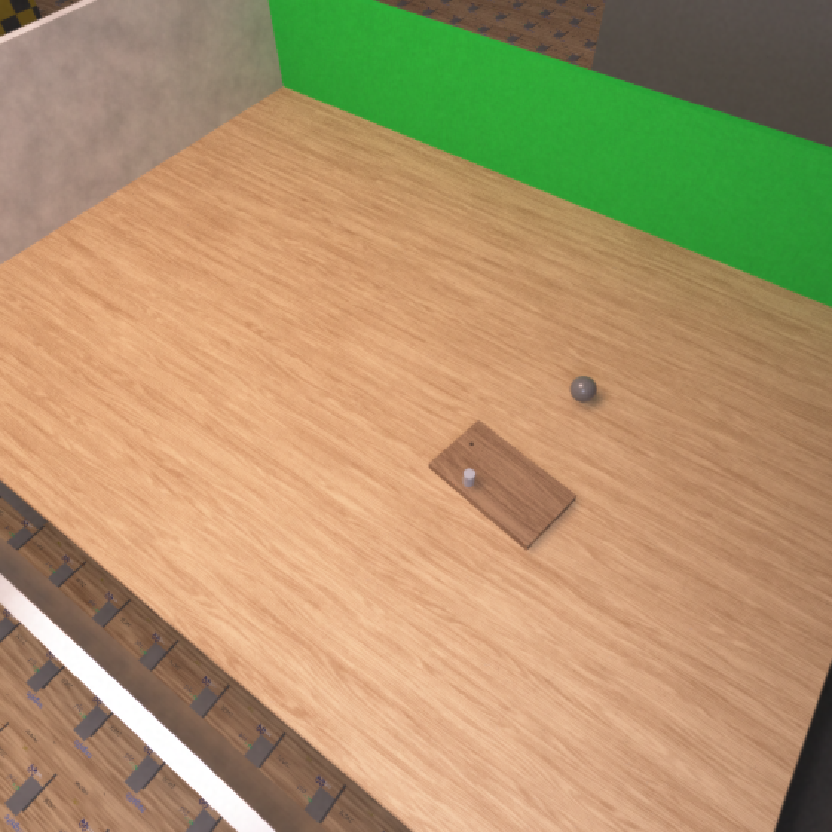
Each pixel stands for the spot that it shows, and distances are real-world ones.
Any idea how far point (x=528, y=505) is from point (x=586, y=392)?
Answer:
21.9cm
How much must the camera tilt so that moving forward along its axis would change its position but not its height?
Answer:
55 deg
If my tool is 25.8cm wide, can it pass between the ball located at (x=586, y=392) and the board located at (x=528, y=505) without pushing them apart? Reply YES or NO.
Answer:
NO
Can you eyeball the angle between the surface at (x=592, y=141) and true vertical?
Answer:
0 deg
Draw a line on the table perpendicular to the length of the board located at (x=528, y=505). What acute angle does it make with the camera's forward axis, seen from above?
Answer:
45 deg
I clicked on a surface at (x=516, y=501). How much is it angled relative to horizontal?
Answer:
0 deg
